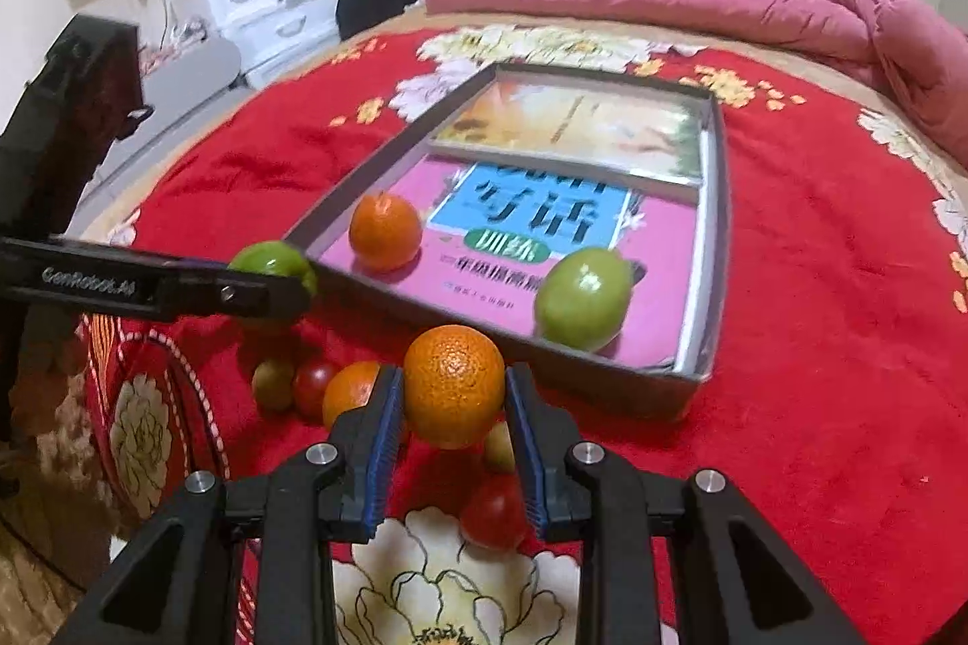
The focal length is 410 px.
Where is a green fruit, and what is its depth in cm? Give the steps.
Location: (581, 303)
Endpoints: (542, 284), (627, 309)
Span in pixels = √((627 − 542)² + (309 − 284)²) = 89 px
Physical span ≈ 3.7 cm
Depth = focal length × physical span / span in pixels = 410 × 3.7 / 89 = 17.0 cm
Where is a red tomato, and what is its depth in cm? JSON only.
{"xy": [493, 518], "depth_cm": 12.6}
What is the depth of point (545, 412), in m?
0.09
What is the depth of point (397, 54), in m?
0.52
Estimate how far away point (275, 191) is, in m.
0.35
